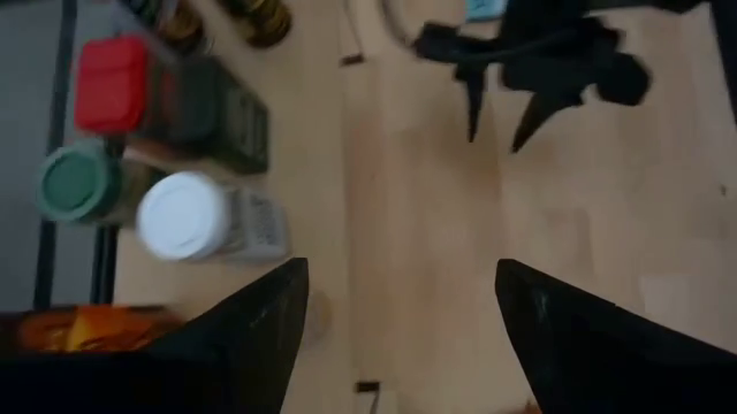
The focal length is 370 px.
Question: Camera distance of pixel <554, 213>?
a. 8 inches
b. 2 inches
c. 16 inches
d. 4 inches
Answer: c

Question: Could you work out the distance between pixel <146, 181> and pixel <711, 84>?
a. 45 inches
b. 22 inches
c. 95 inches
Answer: b

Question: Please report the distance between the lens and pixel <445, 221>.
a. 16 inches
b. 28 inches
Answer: a

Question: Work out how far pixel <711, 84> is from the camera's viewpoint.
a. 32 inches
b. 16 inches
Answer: b

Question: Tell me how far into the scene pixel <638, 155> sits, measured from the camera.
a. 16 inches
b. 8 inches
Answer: a

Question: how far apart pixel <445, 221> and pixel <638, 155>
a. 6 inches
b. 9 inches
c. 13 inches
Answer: b

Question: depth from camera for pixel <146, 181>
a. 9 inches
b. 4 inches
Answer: a

